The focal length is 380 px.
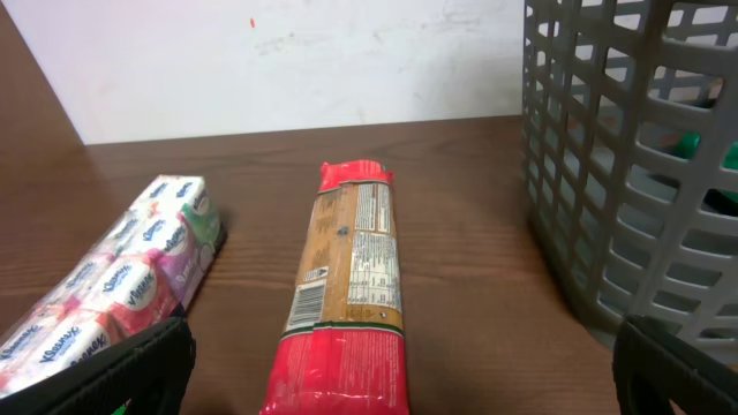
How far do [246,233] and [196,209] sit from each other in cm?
7.5

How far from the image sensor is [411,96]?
59.7 centimetres

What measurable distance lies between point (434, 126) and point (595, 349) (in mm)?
548

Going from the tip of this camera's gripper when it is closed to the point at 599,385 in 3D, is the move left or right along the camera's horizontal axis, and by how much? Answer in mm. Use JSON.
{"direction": "right", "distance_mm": 51}

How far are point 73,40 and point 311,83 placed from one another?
14.62 inches

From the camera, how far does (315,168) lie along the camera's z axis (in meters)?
0.517

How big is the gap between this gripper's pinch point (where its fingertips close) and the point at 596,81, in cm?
18.1

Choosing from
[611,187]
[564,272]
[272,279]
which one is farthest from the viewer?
[272,279]

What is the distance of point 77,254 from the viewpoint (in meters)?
0.405

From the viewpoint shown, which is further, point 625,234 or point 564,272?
point 564,272

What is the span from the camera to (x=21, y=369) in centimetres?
20.5

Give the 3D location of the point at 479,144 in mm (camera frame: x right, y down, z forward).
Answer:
(152, -91, 534)

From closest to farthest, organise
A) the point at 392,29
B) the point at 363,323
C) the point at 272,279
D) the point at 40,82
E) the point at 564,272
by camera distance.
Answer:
the point at 363,323
the point at 564,272
the point at 272,279
the point at 392,29
the point at 40,82

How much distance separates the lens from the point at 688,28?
0.333m

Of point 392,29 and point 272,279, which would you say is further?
point 392,29

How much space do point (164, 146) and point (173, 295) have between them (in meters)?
0.417

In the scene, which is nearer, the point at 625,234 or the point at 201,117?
the point at 625,234

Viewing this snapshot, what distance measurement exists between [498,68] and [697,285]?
44.9 centimetres

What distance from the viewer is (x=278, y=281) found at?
1.128 feet

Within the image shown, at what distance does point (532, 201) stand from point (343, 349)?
0.227m

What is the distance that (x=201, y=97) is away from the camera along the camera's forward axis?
0.612 meters

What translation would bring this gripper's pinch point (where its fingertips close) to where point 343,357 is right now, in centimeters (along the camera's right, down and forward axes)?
(-1.8, 6.2, 14.4)

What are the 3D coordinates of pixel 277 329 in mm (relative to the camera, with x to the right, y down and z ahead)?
(-77, 97, 301)

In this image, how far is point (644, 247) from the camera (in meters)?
0.194

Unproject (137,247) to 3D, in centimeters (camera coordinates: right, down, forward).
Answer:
(-18.3, 3.0, 29.0)

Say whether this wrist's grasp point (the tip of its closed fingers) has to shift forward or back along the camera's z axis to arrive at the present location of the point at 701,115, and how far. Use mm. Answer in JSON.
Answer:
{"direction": "forward", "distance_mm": 53}

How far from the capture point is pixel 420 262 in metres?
0.350
